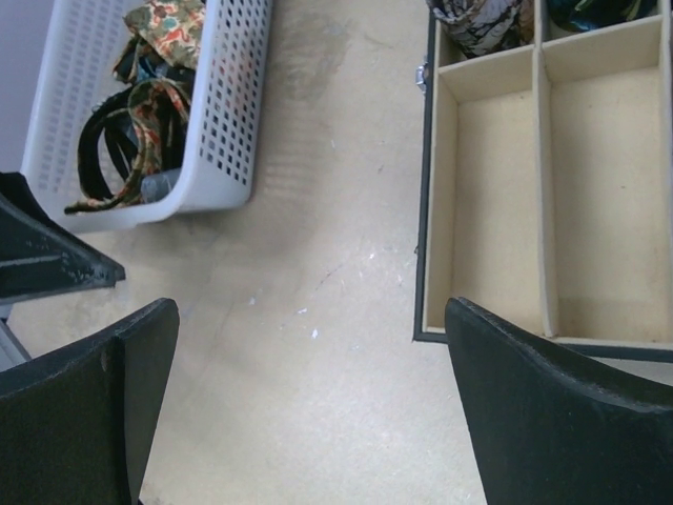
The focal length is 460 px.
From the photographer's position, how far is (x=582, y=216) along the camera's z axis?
0.27m

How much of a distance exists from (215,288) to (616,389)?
38.1cm

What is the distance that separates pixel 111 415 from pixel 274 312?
282 mm

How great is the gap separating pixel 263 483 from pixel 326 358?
115 mm

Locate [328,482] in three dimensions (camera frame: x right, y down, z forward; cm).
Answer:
(-0.6, 16.7, 32.7)

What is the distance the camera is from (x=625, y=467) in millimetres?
65

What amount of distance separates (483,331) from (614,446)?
5.2 centimetres

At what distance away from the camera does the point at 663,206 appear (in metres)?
0.25

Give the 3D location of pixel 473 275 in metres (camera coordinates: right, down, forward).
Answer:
(0.088, 0.015, 0.298)

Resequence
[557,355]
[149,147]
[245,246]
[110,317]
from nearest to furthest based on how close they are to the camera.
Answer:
[557,355], [149,147], [245,246], [110,317]

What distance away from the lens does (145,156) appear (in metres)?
0.36

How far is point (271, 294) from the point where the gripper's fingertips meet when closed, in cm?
24.2

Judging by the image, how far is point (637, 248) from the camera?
25.5cm

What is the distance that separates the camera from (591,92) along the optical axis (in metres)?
0.28

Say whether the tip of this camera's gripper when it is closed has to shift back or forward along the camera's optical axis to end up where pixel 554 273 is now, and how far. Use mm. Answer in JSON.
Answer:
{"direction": "forward", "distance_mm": 115}

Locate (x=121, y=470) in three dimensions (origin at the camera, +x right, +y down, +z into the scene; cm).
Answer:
(-5.0, 5.1, 10.3)

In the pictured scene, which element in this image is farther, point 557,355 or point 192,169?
point 192,169

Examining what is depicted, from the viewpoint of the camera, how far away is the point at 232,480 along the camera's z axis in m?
0.37

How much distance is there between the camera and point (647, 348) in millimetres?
210

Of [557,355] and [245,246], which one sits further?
[245,246]

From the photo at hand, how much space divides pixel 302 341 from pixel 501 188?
7.26 inches

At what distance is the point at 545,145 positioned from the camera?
0.862 ft

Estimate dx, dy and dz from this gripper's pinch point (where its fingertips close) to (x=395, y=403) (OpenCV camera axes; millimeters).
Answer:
(49, 86, 164)

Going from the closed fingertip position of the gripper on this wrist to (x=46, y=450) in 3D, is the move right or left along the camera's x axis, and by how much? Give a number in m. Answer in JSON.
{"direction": "left", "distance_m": 0.041}

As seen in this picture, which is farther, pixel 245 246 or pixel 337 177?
pixel 245 246

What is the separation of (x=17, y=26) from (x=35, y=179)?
0.25m

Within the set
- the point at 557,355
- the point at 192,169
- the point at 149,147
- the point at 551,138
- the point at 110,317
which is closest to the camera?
the point at 557,355
